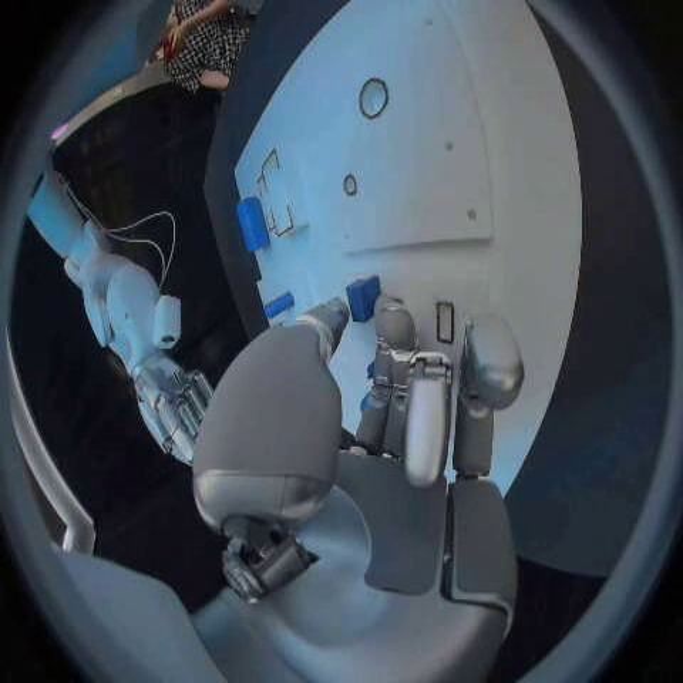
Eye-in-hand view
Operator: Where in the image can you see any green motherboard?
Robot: not in the image
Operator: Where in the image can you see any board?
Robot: (427, 158)
